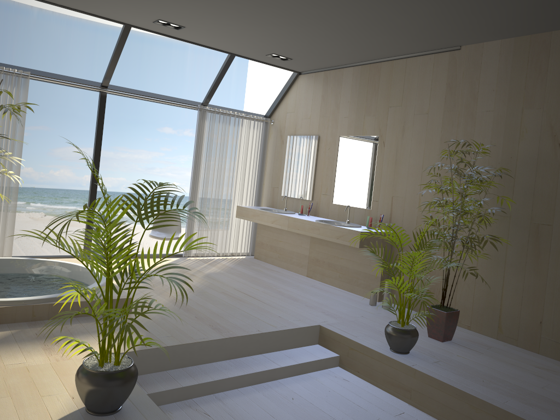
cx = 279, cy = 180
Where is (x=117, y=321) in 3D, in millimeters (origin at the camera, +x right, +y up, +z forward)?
(-837, -725, 2490)

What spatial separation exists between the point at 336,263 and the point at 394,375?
2323 millimetres

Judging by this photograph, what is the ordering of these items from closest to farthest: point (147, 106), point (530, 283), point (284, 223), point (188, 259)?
1. point (530, 283)
2. point (284, 223)
3. point (188, 259)
4. point (147, 106)

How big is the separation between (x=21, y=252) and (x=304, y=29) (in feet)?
43.7

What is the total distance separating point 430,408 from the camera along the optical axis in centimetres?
332

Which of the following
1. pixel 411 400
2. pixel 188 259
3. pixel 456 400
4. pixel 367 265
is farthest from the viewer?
pixel 188 259

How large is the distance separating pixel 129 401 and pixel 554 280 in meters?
3.42

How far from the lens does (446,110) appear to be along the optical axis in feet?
16.3

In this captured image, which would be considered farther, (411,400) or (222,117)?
(222,117)

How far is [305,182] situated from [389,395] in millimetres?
3409

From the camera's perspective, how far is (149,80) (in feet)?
53.4

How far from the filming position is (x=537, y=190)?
165 inches

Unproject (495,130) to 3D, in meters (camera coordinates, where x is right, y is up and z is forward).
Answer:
(2.01, 0.47, 4.53)

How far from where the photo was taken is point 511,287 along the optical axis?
14.1ft

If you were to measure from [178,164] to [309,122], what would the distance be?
427 inches

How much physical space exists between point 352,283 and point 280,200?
1.88 meters

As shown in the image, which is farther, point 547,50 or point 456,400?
point 547,50

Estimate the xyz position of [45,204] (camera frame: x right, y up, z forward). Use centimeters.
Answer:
(-729, -74, 1503)

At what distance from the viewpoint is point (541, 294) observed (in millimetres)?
4092

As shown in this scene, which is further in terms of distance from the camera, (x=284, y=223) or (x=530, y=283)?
(x=284, y=223)

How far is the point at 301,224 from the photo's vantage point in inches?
228

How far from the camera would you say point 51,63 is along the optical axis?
1486 cm

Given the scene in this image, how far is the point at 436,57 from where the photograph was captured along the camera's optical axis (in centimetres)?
510
